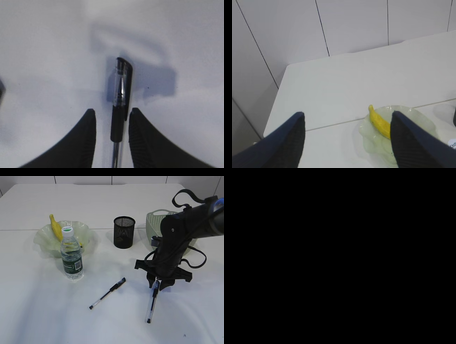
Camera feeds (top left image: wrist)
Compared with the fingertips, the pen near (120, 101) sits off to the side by 0.3 in to the right.
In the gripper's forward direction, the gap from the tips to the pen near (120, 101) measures 0.5 in.
